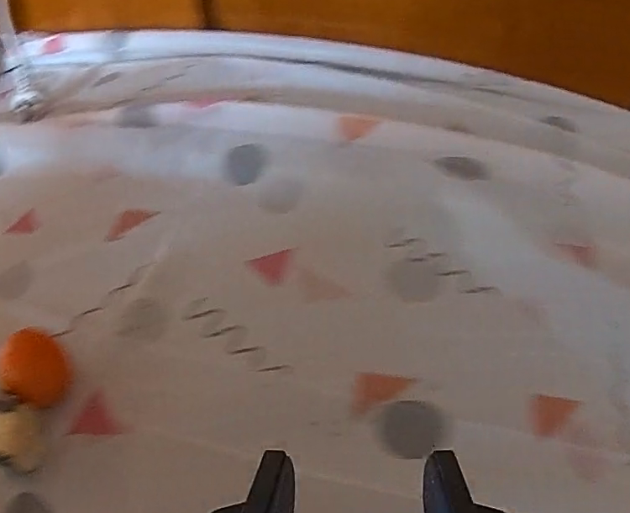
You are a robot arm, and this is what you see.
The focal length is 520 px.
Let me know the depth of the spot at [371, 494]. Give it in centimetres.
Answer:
19.7 centimeters
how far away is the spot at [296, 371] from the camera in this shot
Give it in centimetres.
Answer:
24.0 centimeters
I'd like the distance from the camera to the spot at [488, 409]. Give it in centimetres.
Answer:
22.0 centimeters
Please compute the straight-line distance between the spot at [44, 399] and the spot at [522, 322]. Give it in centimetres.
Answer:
24.4 centimeters
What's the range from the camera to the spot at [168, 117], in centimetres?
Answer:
34.4 centimeters
